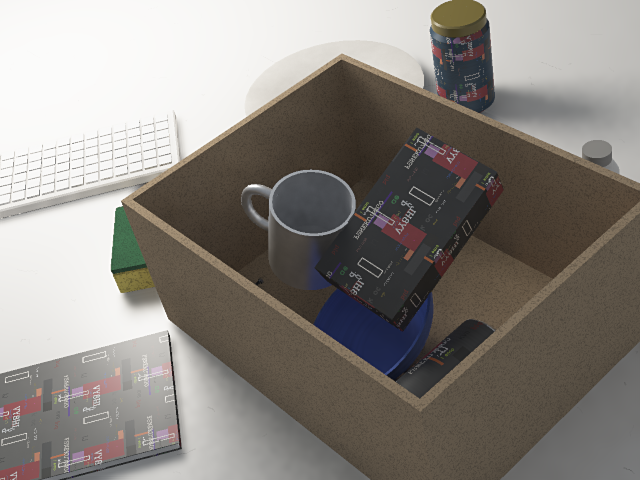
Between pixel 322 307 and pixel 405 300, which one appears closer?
pixel 405 300

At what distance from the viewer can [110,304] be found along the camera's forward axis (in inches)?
45.37

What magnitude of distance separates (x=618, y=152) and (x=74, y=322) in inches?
25.34

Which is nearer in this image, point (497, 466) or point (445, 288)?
point (497, 466)

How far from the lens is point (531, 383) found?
86.3cm

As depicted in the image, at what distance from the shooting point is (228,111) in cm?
139.1

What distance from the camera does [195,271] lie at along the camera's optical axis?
958 mm

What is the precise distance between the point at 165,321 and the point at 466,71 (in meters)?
0.464

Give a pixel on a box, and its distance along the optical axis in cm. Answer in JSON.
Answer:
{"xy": [410, 228], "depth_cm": 94.0}

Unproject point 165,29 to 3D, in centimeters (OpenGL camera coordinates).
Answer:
(-23.6, 32.2, -158.4)

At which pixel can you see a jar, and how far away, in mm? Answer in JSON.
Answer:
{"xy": [463, 54], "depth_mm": 1223}

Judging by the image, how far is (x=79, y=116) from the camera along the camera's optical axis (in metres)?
1.447

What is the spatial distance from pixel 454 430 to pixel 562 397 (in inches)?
6.20

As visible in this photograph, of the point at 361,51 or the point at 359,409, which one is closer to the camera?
the point at 359,409

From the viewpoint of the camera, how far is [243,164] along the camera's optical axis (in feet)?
3.566

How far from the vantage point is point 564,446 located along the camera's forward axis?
0.914 meters

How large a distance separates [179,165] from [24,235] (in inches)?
13.15

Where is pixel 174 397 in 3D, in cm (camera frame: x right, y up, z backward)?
(-14.3, -15.5, -102.2)

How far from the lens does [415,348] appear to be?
3.058 feet
